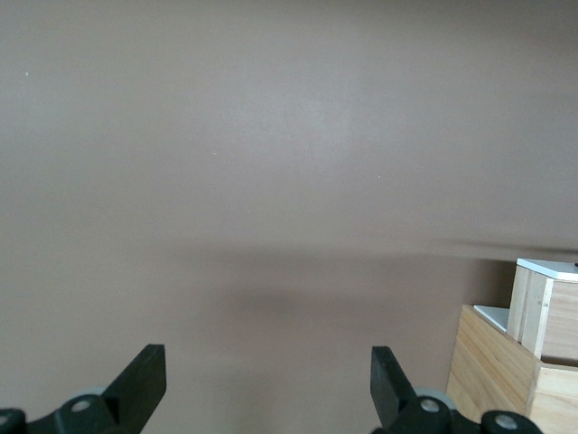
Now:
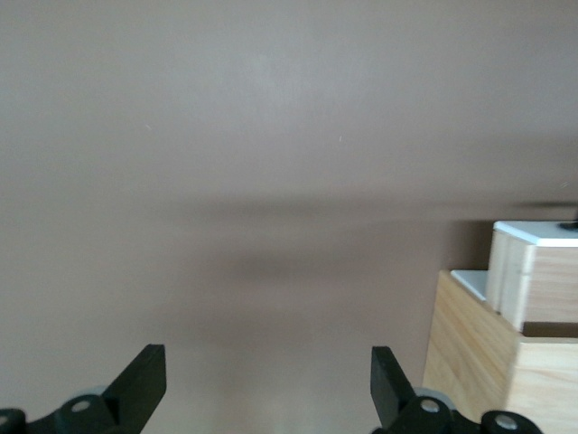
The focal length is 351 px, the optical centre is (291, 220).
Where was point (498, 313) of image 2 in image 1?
[519, 342]
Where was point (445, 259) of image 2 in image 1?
[468, 294]
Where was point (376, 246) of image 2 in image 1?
[405, 275]
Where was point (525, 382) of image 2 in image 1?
[544, 406]
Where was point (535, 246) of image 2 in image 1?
[554, 280]
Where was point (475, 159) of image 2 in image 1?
[500, 205]
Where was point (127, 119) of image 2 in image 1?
[200, 144]
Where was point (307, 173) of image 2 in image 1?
[348, 203]
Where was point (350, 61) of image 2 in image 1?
[394, 112]
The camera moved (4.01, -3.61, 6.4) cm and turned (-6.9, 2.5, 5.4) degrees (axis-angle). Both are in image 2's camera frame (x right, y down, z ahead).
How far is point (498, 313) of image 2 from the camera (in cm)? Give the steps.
In image 1: (519, 342)
Lens distortion: small
With the camera's turn undone = (519, 342) rotated by (6.9, -2.5, -5.4) degrees = (499, 274)
Shift in y = 274 - 313 = -39 px
Pixels from centre = 274 - 220 = 54 px
Depth = (focal length * move down - pixels from centre * move ahead) / shift = (351 * (-3.61) - 54 * 6.4) / (-39) = (-1267.11 - 345.6) / (-39) = -1612.71 / (-39) = 41.4 cm
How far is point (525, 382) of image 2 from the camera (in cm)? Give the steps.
In image 1: (544, 406)
Lens distortion: small
With the camera's turn undone = (544, 406) rotated by (6.9, -2.5, -5.4) degrees = (523, 329)
Shift in y = 329 - 382 = -53 px
Pixels from centre = 329 - 220 = 109 px
Depth = (focal length * move down - pixels from centre * move ahead) / shift = (351 * (-3.61) - 109 * 6.4) / (-53) = (-1267.11 - 697.6) / (-53) = -1964.71 / (-53) = 37.1 cm
